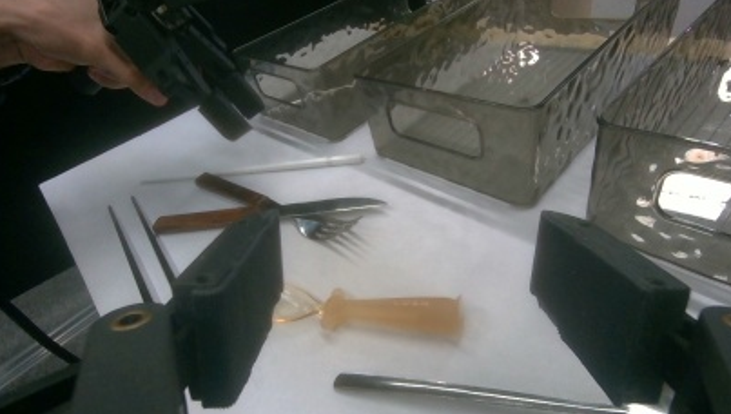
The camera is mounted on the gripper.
> Verify: point (133,109) has smaller depth from the camera than point (506,187). Reply YES or NO.
NO.
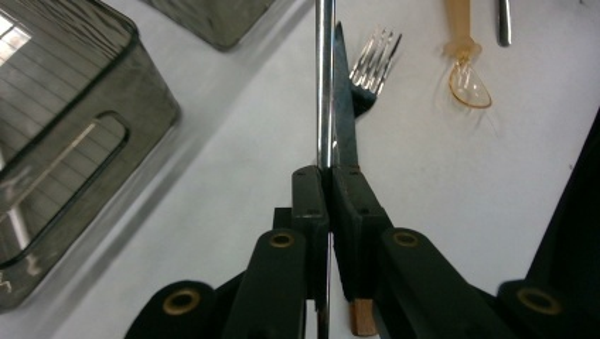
> Verify: point (531,93) has smaller depth from the camera than point (379,301). Reply YES or NO.
NO.
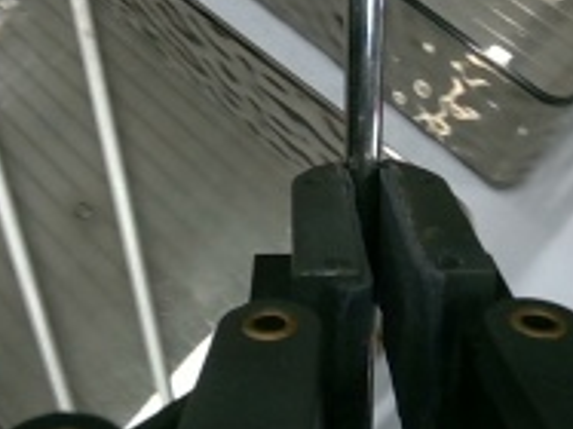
> Verify: point (540,136) has smaller depth from the camera than point (81,191). Reply YES or NO.
YES.
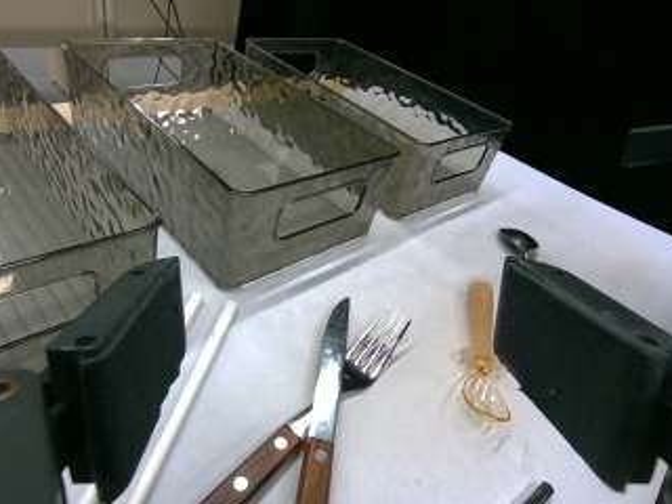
> Verify: point (192,158) has smaller depth from the camera than point (286,284). Reply YES or NO.
YES.
